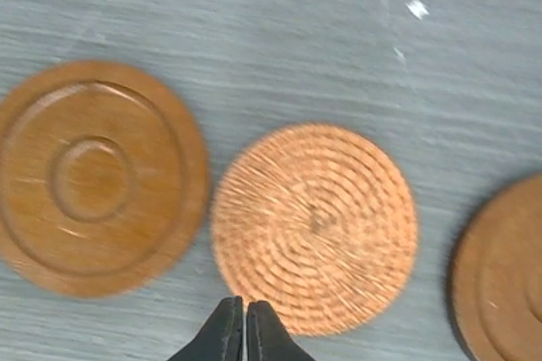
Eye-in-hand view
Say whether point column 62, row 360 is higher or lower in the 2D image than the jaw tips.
lower
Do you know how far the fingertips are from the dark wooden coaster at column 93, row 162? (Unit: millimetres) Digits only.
134
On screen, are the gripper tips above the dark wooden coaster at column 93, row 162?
no
